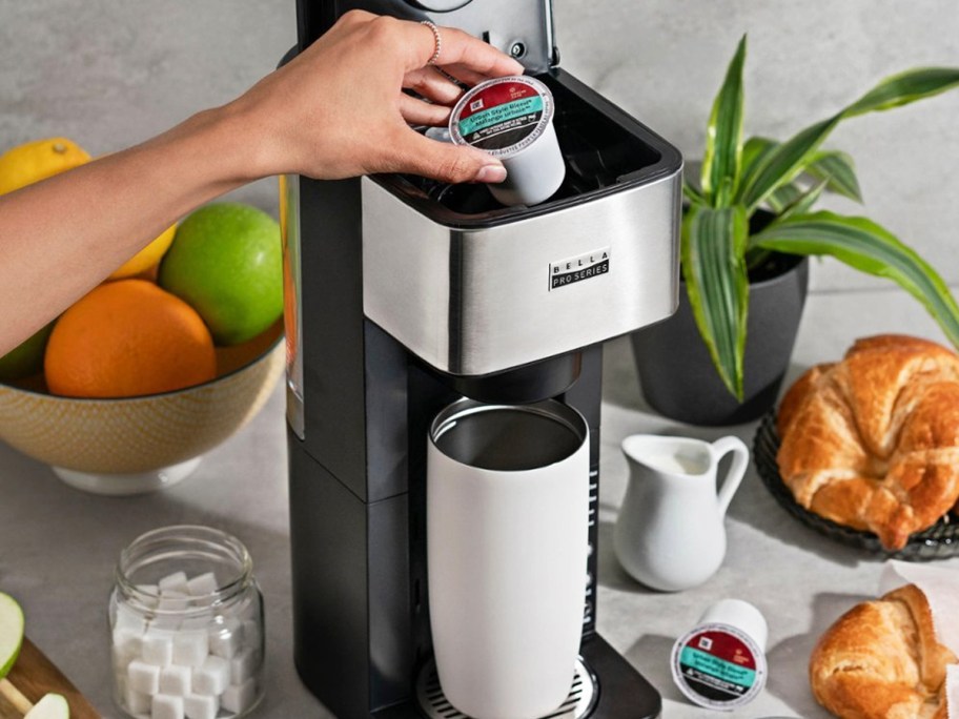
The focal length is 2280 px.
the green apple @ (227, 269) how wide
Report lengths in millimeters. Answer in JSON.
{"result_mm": 73}

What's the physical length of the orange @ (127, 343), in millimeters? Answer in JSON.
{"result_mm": 83}

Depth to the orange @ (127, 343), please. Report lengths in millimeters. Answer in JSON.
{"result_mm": 1148}

